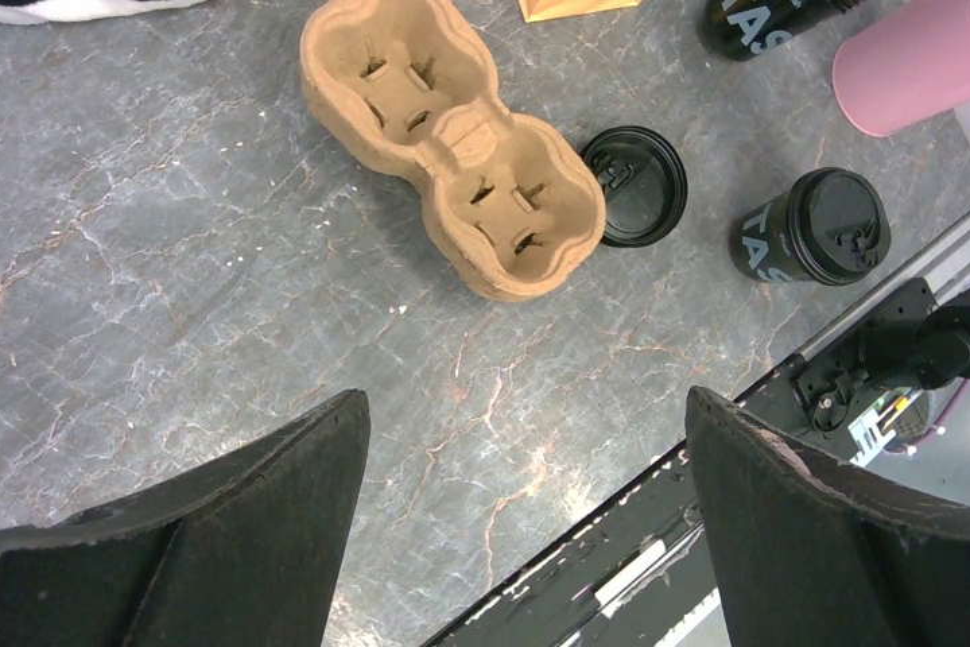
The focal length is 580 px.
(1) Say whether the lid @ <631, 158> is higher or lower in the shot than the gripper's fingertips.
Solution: Higher.
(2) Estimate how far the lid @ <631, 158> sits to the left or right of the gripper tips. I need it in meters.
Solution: 0.082 meters right.
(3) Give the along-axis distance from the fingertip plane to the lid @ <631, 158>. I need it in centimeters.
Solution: About 30.9 centimeters.
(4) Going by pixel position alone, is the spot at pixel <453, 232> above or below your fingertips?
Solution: Above.
